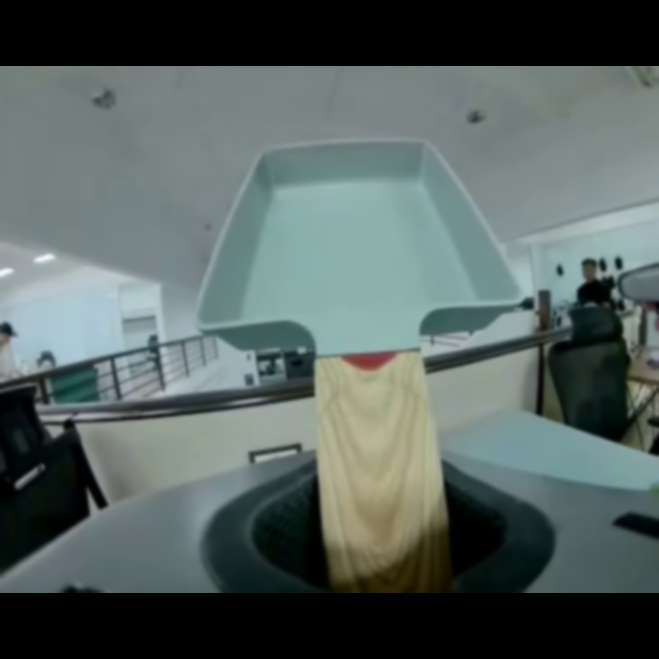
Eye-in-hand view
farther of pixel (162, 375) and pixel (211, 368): pixel (211, 368)
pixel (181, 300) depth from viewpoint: 5.30 meters
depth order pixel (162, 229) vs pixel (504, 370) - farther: pixel (162, 229)
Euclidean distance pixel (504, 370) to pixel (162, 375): 5.15 meters
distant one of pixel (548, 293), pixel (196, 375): pixel (196, 375)
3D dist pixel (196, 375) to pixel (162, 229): 3.10 meters
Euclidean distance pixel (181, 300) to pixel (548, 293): 6.94 meters
